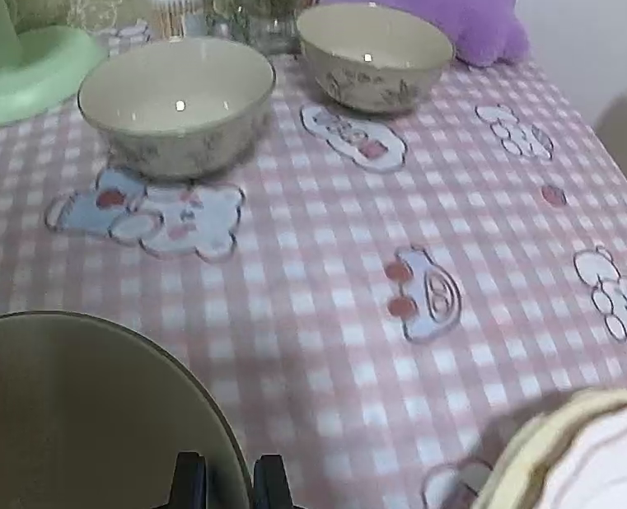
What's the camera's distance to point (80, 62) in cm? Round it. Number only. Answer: 42
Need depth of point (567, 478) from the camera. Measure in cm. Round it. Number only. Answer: 18
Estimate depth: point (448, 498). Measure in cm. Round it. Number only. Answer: 22
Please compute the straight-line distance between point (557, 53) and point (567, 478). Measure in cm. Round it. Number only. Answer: 62
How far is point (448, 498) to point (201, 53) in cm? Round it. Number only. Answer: 33
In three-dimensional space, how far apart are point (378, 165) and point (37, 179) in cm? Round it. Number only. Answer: 25
